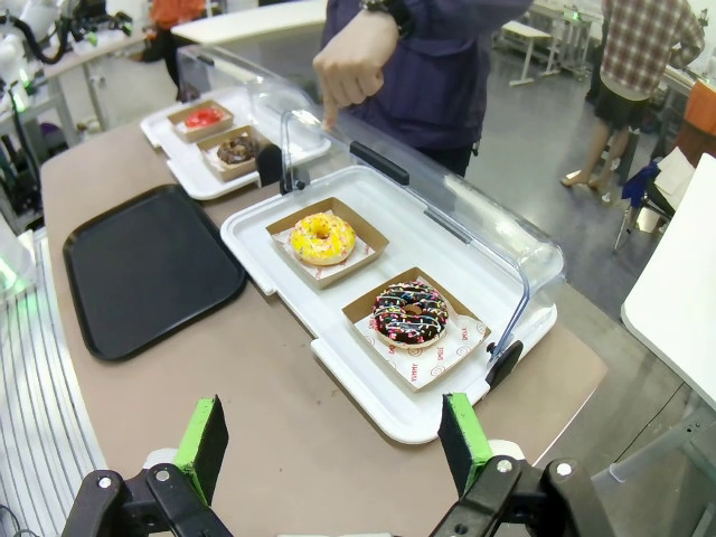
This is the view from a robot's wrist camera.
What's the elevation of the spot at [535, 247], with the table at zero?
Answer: 0.176 m
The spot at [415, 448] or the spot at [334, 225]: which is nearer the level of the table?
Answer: The spot at [415, 448]
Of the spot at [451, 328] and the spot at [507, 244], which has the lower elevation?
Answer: The spot at [451, 328]
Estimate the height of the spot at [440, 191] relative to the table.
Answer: 0.184 m
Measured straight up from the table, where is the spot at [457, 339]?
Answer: 0.020 m
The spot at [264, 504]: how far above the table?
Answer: 0.000 m
